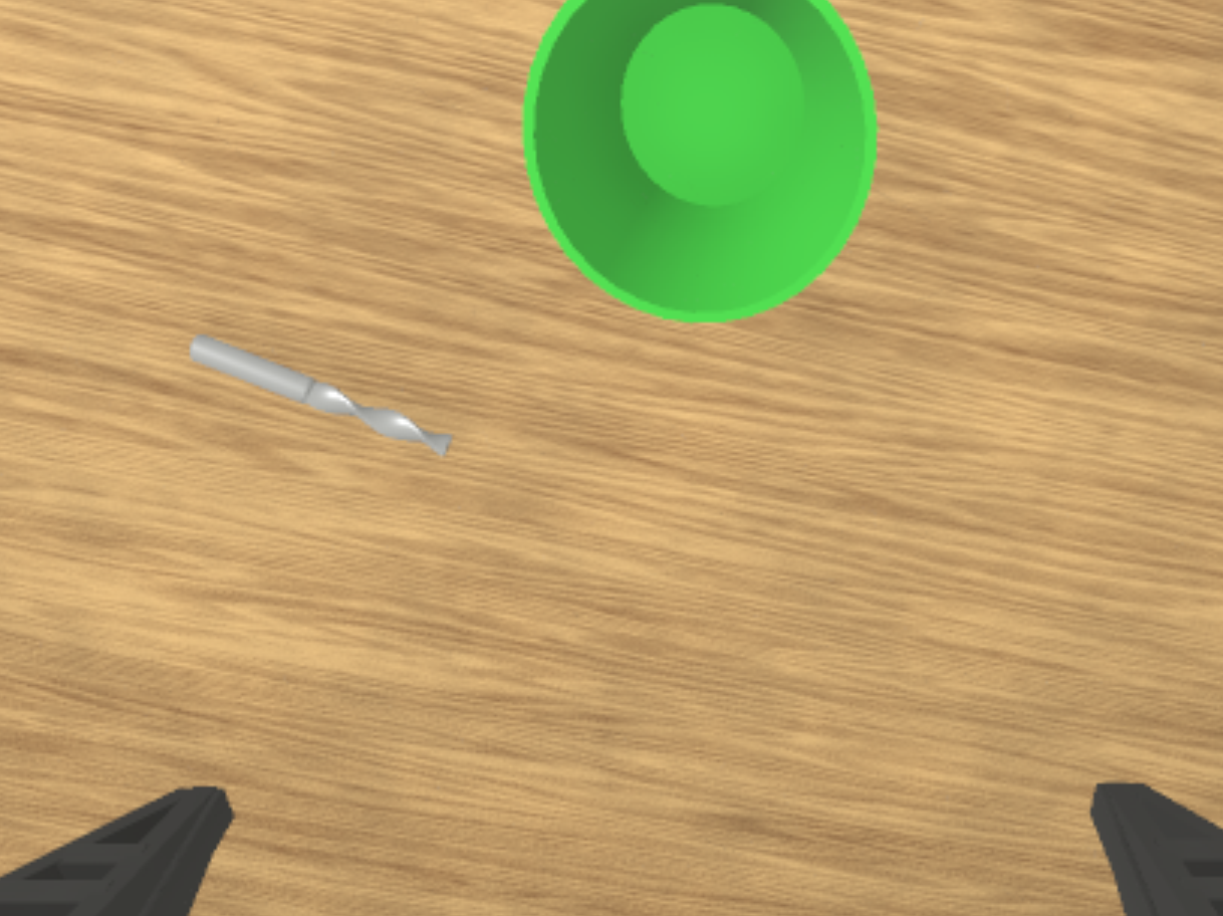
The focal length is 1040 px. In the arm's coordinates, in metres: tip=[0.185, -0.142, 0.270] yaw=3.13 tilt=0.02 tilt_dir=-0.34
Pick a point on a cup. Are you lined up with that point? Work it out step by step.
Cup: pixel (700, 131)
Spot straight below the gripper: (733, 228)
Error right in the image ≈ -0.011 m
Error up in the image ≈ 0.026 m
Image right, in the arm's axes = (cos(yaw), sin(yaw)) = (cos(3.13), sin(3.13)) = (-1.000, 0.012)
Image up, in the arm's axes = (-sin(yaw), cos(yaw)) = (-0.012, -1.000)
Move = error right × image right + error up × image up = -0.011 × (-1.000, 0.012) + 0.026 × (-0.012, -1.000) = (0.011, -0.026) m
Goal = tip + move = (0.185, -0.142) + (0.011, -0.026) = (0.196, -0.168) m
Length of the move = √(0.011² + (-0.026)²) = 0.028 m
Lined up (within 0.02 m)? 0.028 ≥ 0.02, so no
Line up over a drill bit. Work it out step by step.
Drill bit: pixel (308, 390)
Spot straight below the gripper: (733, 228)
Error right in the image ≈ -0.157 m
Error up in the image ≈ -0.060 m
Image right, in the arm's axes = (cos(yaw), sin(yaw)) = (cos(3.13), sin(3.13)) = (-1.000, 0.012)
Image up, in the arm's axes = (-sin(yaw), cos(yaw)) = (-0.012, -1.000)
Move = error right × image right + error up × image up = -0.157 × (-1.000, 0.012) + (-0.060) × (-0.012, -1.000) = (0.158, 0.058) m
Goal = tip + move = (0.185, -0.142) + (0.158, 0.058) = (0.343, -0.084) m
Length of the move = √(0.158² + 0.058²) = 0.168 m
Lined up before the move (within 0.02 m)? 0.168 ≥ 0.02, so no
